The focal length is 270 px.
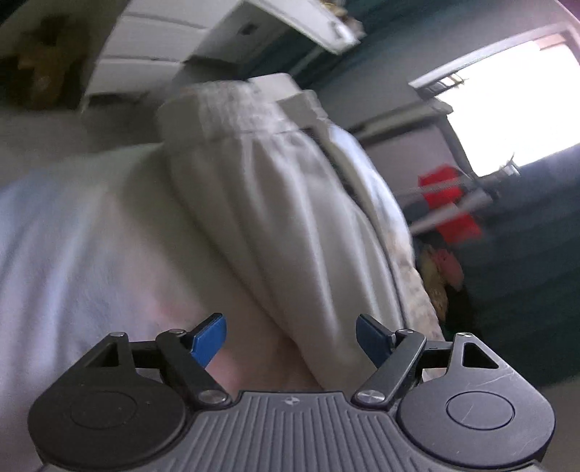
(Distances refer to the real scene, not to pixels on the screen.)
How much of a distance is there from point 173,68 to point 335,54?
0.978m

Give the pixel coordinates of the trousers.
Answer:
(276, 218)

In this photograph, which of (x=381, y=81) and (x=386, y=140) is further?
(x=381, y=81)

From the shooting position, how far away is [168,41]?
0.629 metres

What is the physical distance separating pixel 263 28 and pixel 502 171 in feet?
4.925

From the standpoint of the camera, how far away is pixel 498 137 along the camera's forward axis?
1180 millimetres

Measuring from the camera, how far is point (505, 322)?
1326 mm

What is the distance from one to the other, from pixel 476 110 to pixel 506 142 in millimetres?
267

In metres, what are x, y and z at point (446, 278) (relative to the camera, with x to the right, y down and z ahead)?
(0.801, 0.141, 1.261)

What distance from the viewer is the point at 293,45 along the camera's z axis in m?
1.314

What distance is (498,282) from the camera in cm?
128.8

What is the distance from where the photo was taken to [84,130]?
687 millimetres

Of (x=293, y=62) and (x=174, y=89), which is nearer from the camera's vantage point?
(x=174, y=89)

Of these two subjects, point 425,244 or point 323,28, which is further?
point 425,244

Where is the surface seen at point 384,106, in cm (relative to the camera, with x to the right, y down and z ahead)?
(54.9, -87.2, 140.4)

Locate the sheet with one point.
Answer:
(73,236)

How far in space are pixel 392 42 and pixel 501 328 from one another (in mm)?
1922

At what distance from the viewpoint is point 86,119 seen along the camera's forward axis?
69.7 cm

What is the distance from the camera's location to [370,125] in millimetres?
1018
